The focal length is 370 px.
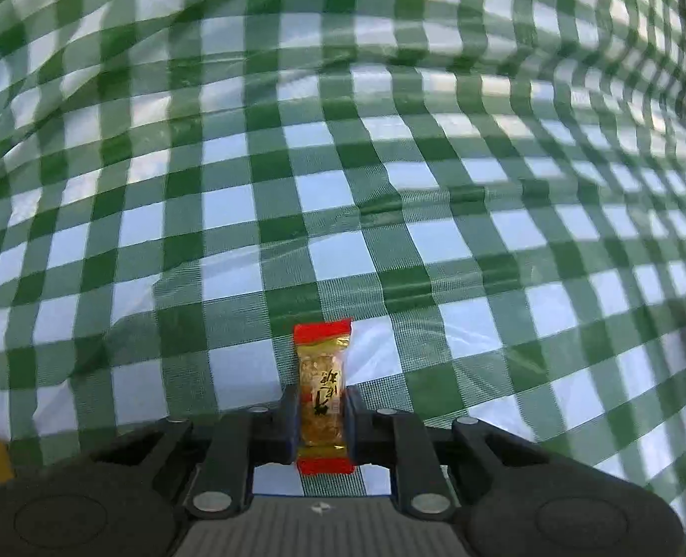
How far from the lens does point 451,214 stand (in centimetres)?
22.6

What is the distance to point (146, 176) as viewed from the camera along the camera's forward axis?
231 mm

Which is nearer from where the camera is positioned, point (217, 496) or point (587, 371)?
point (217, 496)

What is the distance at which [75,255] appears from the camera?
7.74 inches

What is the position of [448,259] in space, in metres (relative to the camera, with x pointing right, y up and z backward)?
(0.061, 0.011, -0.209)

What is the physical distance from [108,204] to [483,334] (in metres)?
0.25

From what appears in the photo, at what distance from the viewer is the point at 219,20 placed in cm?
21.5

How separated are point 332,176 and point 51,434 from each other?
0.23 m

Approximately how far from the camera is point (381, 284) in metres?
0.20

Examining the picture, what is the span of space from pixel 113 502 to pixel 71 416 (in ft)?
0.50

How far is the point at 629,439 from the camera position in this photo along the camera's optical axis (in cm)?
15.9

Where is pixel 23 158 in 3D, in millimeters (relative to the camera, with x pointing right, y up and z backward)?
(-251, 103, -202)

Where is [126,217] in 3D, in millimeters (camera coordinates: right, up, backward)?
(-141, 42, -212)

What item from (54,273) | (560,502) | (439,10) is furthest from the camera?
(439,10)

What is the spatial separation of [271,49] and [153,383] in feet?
0.81

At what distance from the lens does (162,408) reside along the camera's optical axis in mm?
158

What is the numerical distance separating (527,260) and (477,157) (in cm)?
9.1

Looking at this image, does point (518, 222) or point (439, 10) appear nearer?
point (518, 222)

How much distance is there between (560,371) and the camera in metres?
0.18

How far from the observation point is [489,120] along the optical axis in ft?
0.93

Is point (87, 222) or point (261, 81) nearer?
point (87, 222)

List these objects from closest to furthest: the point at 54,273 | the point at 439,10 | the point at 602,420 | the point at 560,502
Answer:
the point at 560,502, the point at 602,420, the point at 54,273, the point at 439,10

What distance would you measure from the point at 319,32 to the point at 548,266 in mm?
240
